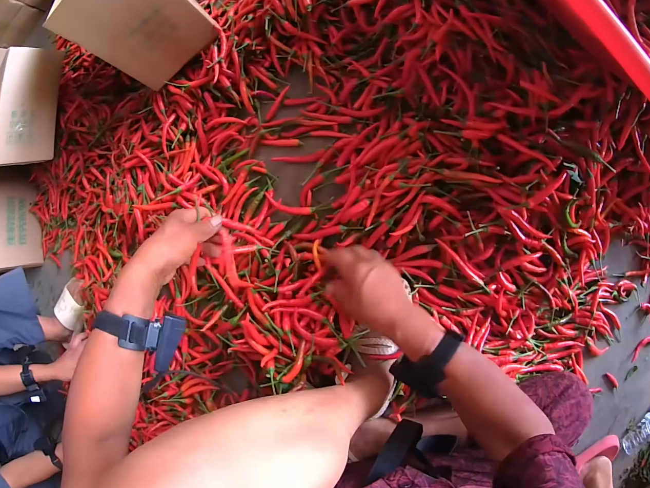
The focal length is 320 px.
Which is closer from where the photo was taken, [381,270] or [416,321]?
[416,321]

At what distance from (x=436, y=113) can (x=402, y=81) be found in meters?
0.07

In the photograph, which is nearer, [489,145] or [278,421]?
[278,421]

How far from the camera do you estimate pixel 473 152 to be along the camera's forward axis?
0.38 metres

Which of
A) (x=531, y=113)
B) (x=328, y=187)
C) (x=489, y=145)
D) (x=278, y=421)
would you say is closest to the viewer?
(x=278, y=421)

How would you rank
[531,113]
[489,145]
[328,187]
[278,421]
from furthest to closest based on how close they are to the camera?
[328,187] → [489,145] → [531,113] → [278,421]

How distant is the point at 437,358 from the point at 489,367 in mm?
60

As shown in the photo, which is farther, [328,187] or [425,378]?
[328,187]

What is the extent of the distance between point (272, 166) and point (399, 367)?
371 mm

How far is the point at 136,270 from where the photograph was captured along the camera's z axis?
27.9 centimetres

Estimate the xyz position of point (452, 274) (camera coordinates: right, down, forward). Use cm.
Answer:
(19.3, 4.4, 44.6)

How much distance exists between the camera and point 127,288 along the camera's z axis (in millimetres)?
272

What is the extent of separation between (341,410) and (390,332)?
10.1cm

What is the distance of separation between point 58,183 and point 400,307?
33.68 inches

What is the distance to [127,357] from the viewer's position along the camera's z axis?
0.862ft

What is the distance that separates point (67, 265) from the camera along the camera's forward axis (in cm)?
65.7

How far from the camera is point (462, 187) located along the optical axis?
41.8cm

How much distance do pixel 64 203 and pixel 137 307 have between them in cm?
59.8

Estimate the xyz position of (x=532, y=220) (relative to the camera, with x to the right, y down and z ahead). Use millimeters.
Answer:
(289, -35, 369)

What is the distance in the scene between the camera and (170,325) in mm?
314

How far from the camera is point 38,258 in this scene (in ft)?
2.16

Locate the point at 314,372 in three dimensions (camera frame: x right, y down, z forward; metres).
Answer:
(-0.015, 0.203, 0.472)

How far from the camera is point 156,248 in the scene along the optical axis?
301mm
